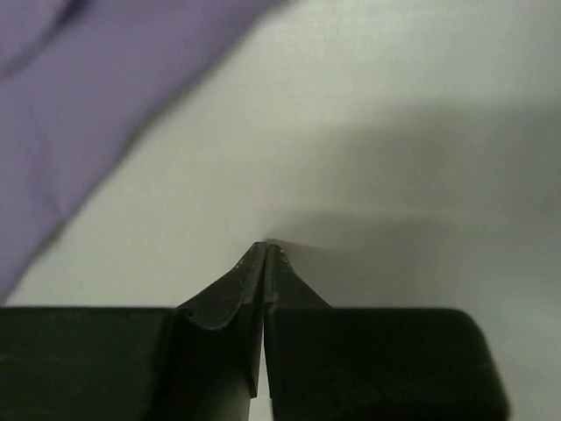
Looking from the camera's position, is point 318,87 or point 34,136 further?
point 34,136

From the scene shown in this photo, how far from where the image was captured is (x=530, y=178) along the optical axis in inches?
4.44

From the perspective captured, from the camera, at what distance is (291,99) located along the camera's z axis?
0.423 feet

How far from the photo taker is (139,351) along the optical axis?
33mm

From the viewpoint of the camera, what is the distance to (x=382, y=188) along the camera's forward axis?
129mm

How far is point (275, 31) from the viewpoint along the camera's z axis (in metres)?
0.122

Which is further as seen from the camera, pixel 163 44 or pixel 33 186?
pixel 33 186

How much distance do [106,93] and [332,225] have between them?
11.6cm

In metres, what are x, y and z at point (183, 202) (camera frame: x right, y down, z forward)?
(-0.045, -0.006, 0.159)

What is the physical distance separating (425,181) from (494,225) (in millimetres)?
29

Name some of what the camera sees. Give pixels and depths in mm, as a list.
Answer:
- table (412, 96): 116 mm
- lavender shirt (96, 105): 157 mm

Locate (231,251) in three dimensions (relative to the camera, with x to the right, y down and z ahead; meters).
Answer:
(-0.023, 0.017, 0.160)

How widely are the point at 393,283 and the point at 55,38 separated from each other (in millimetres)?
182

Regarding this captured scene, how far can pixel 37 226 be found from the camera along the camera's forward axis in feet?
0.648

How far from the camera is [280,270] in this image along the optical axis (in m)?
0.112

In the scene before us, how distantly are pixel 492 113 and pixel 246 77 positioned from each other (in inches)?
3.41

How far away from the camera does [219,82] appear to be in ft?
0.443

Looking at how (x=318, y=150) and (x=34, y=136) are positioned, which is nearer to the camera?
(x=318, y=150)
